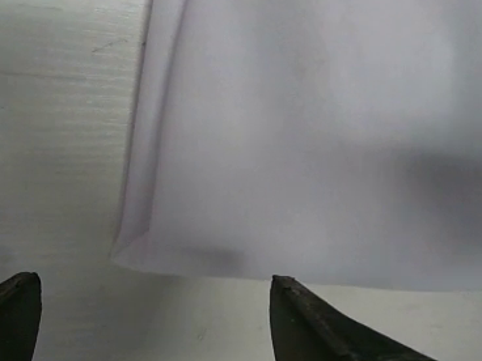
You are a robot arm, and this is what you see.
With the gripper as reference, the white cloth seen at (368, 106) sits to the right.
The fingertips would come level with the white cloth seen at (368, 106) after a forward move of 2.8 in.
